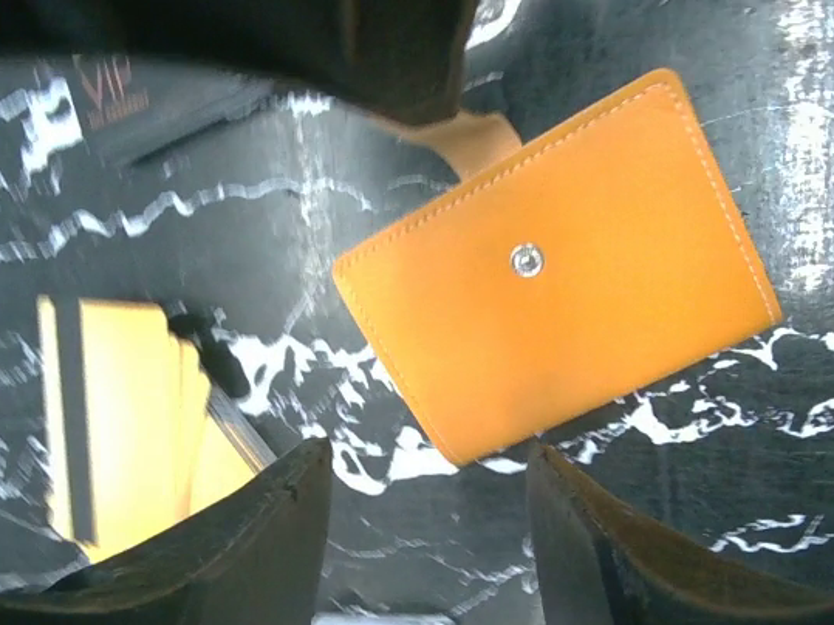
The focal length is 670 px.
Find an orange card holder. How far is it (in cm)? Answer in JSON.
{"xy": [568, 279], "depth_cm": 18.1}
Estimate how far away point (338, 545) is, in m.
0.245
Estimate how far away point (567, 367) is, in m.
0.191
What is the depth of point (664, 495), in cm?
20.9
